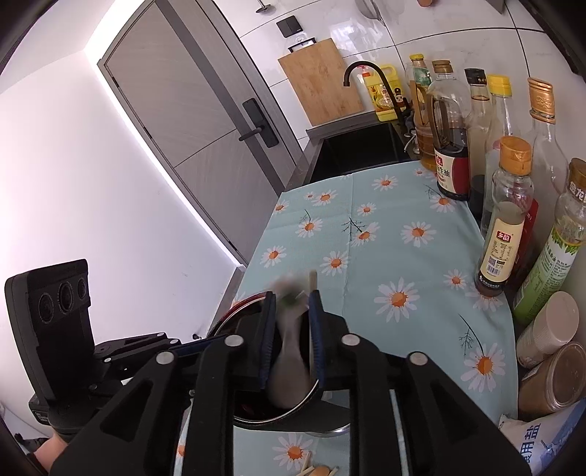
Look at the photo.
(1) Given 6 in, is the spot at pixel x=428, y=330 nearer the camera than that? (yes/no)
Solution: No
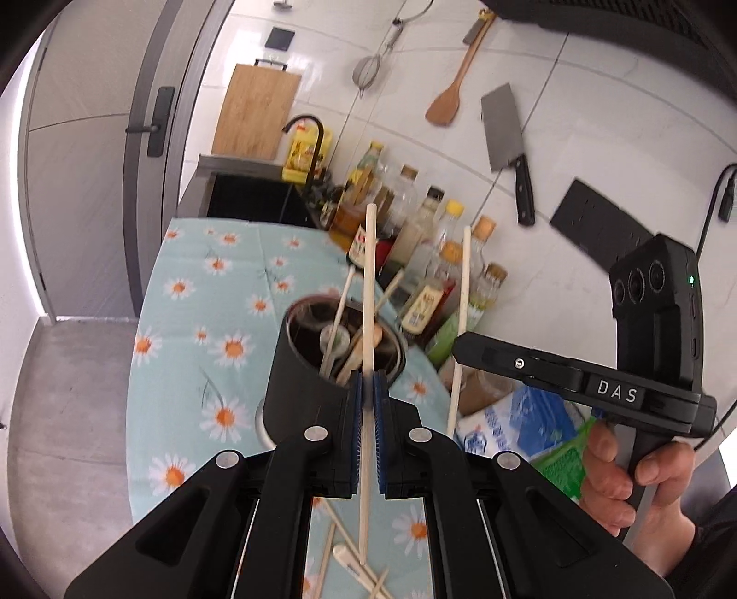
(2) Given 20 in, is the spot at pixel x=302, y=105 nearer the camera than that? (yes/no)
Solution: No
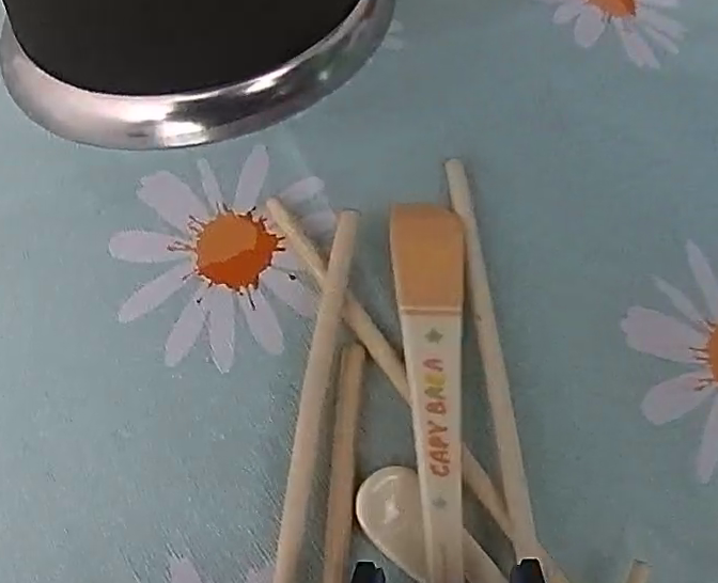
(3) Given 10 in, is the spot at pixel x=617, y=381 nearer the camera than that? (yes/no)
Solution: Yes
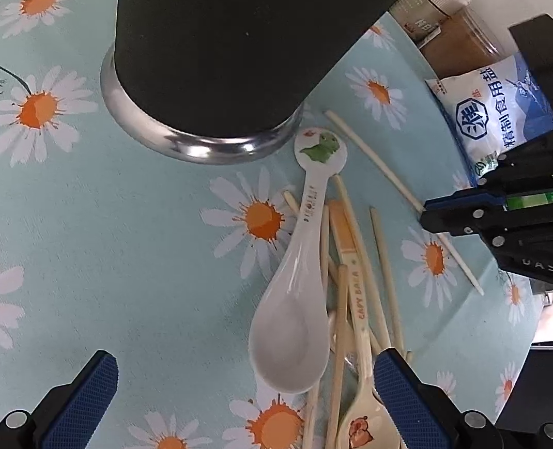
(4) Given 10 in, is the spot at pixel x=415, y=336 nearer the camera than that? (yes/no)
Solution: Yes
